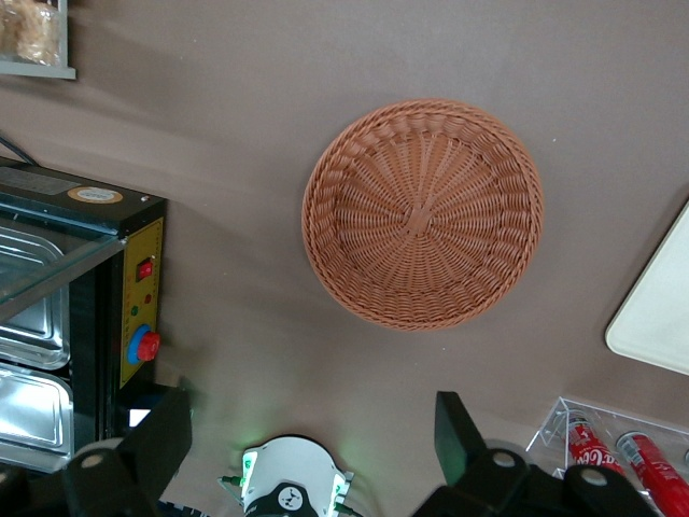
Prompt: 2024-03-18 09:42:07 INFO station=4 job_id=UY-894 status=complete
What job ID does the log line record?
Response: UY-894

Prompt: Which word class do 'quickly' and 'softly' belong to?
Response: Adverbs

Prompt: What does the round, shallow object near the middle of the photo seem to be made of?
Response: It seems to be made of woven wicker.

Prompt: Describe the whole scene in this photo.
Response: A round woven basket sits on a plain grey-brown surface, with a black and yellow appliance holding metal trays on the left. A white board with a rounded corner is at the right edge, and red cans sit in a clear container at the lower right. Dark gripper parts and a white device with green lights appear along the bottom.

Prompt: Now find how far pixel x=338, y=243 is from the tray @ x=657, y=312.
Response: 18.2 in

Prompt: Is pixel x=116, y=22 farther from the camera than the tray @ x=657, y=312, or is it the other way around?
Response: the tray @ x=657, y=312

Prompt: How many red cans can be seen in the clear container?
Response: There are two red cans.

